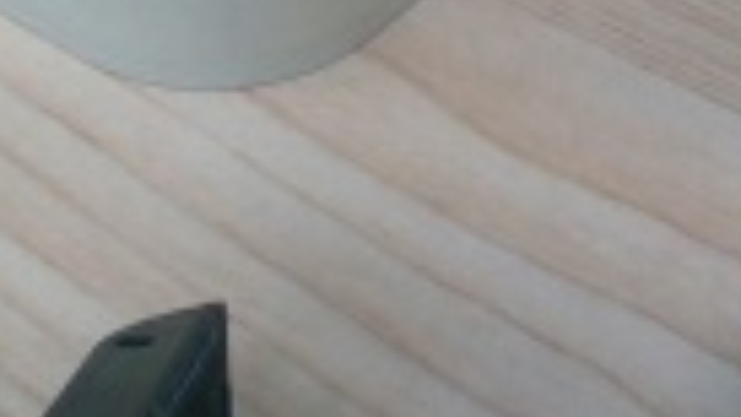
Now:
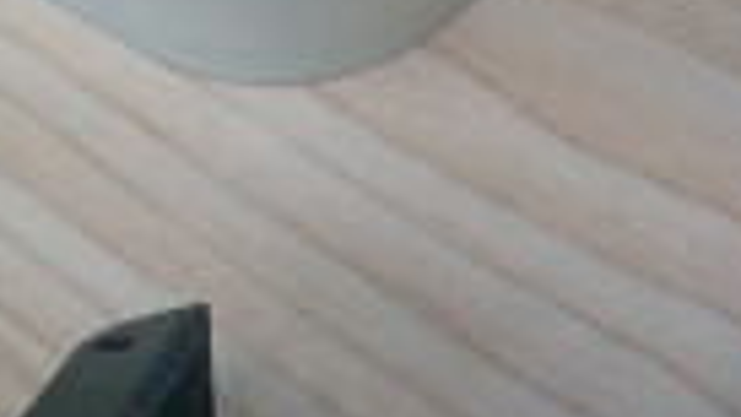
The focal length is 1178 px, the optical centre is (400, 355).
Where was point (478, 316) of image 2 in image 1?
[417, 326]
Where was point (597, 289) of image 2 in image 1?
[535, 298]
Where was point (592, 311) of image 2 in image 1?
[530, 320]
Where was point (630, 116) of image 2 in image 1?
[566, 123]
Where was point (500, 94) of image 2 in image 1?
[438, 101]
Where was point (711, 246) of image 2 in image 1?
[647, 254]
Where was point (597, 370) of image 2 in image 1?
[535, 380]
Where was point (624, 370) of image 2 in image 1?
[562, 380]
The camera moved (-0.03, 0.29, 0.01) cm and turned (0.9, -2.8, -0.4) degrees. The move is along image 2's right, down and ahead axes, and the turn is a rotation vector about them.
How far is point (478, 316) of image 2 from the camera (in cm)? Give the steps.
In image 1: (417, 326)
Lens distortion: small
Without the rotation = (417, 326) rotated by (-0.9, 2.8, 0.4) degrees = (475, 345)
Parallax in y = 345 - 316 = 29 px
Pixels from centre = 345 - 355 = -10 px
Depth = (focal length * move down - pixels from centre * move ahead) / parallax = (1178 * 0.29 - (-10) * 0.01) / 29 = (341.62 - (-0.1)) / 29 = 341.72 / 29 = 11.8 cm
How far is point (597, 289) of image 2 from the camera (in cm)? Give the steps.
In image 1: (535, 298)
Lens distortion: small
Without the rotation = (535, 298) rotated by (-0.9, 2.8, 0.4) degrees = (594, 317)
Parallax in y = 317 - 289 = 28 px
Pixels from centre = 317 - 355 = -38 px
Depth = (focal length * move down - pixels from centre * move ahead) / parallax = (1178 * 0.29 - (-38) * 0.01) / 28 = (341.62 - (-0.38)) / 28 = 342 / 28 = 12.2 cm
